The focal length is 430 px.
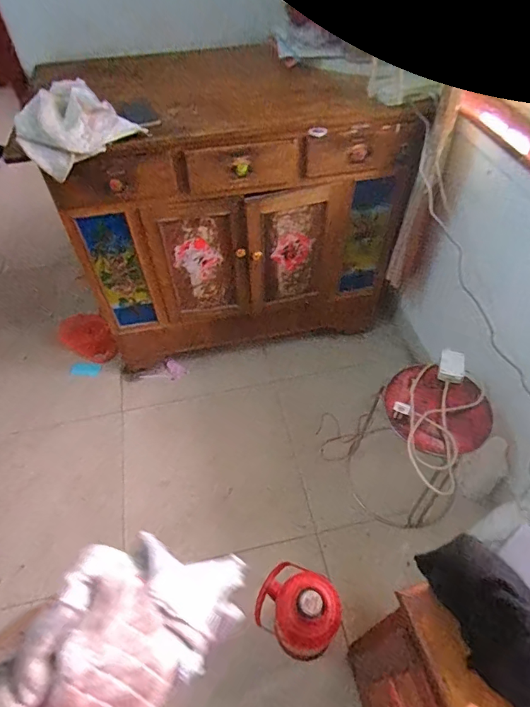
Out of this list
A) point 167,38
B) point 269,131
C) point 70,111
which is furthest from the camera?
point 167,38

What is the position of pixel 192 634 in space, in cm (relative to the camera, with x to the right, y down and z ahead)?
(-7.1, 27.5, 42.3)

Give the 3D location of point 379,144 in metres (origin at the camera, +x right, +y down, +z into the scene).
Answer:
(0.322, -0.586, 1.213)

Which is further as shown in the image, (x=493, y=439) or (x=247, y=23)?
(x=247, y=23)

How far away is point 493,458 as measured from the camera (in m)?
1.32

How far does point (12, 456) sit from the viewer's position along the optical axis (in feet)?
5.32

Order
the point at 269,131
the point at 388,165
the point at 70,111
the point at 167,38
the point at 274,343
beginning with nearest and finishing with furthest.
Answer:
the point at 70,111 → the point at 269,131 → the point at 388,165 → the point at 167,38 → the point at 274,343

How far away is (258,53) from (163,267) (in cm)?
79.4

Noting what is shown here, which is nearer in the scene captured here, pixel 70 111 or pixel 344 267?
pixel 70 111

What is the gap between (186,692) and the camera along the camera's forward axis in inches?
43.69

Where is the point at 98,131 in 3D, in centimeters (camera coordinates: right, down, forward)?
(-41.8, -55.8, 108.7)

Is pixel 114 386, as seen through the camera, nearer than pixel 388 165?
No

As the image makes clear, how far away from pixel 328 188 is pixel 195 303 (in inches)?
24.40

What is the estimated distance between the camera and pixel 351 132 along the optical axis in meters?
1.19

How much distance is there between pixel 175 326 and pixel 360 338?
745 mm

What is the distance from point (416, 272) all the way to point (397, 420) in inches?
25.78

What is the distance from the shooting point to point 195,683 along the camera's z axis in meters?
1.12

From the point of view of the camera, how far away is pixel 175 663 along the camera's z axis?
393 mm

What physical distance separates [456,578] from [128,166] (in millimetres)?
1152

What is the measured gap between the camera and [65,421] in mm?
1693

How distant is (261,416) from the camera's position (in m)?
1.76

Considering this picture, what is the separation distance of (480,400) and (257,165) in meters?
0.89

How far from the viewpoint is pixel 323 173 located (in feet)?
4.16
